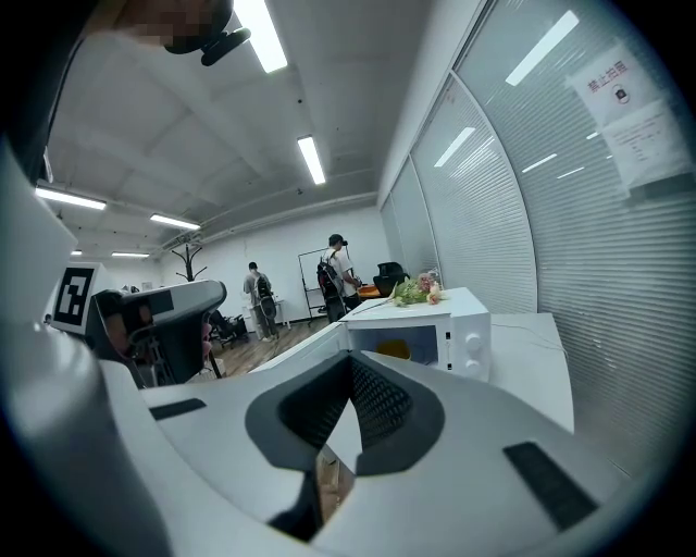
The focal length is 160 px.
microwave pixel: <462, 326>
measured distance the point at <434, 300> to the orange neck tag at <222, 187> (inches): can't see any orange neck tag
